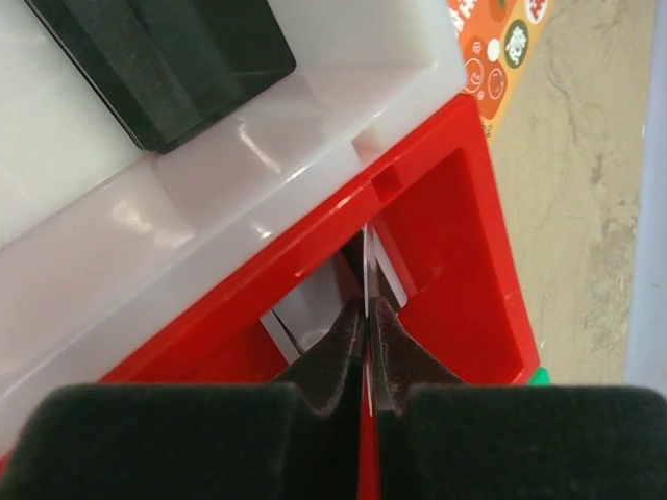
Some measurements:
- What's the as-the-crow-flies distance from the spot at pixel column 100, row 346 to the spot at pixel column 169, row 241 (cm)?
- 2.3 cm
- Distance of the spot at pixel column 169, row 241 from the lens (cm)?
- 9.2 cm
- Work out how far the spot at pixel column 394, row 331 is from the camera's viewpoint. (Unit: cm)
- 10.7 cm
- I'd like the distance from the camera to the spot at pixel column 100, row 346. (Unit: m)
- 0.081 m
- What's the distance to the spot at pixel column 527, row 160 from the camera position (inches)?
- 10.2 in
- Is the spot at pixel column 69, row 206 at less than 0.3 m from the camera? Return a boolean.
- true
